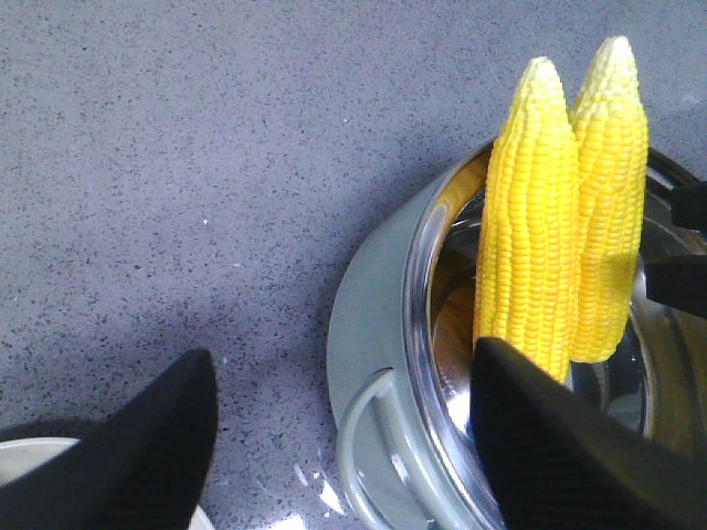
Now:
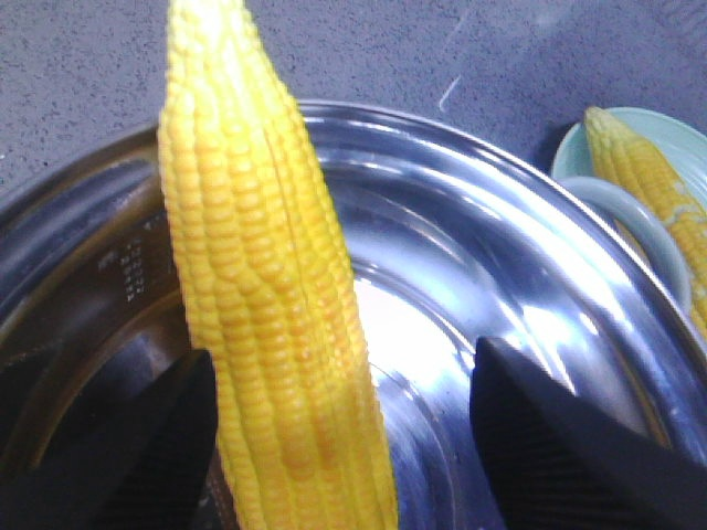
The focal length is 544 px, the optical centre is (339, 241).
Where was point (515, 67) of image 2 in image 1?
[679, 132]
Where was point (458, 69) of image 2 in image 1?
hidden
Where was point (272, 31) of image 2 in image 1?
[511, 71]
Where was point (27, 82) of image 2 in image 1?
[363, 77]
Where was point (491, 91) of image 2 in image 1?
[658, 145]
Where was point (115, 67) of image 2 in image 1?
[413, 78]
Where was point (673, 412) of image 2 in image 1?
out of view
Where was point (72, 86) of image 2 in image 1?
[388, 85]
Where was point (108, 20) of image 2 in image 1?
[411, 44]
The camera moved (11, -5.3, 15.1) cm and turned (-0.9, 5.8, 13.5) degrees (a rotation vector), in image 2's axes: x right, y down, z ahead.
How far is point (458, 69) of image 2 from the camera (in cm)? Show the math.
Same point in image 1: hidden, so can't triangulate
Depth by eye ≈ 40.3 cm
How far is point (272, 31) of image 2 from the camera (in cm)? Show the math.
Same point in image 1: (511, 71)
Lens distortion: small
Corrected for the turn = (511, 71) rotated by (0.9, -5.8, -13.5) degrees = (409, 37)
Disparity in x = 409 - 272 = 137 px
Pixels from centre = 409 - 339 = 70 px
Depth = (focal length * move right - pixels from centre * move ahead) / disparity = (544 * 11 - 70 * 15.1) / 137 = (5984 - 1057) / 137 = 4927 / 137 = 36.0 cm
